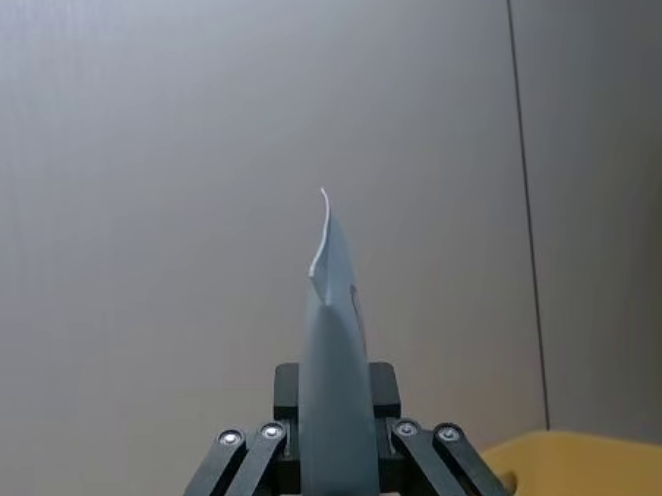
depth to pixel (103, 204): 374 mm
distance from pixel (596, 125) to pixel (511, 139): 202 mm
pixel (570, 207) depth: 737 mm
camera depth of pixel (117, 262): 377 mm
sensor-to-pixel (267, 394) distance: 440 mm
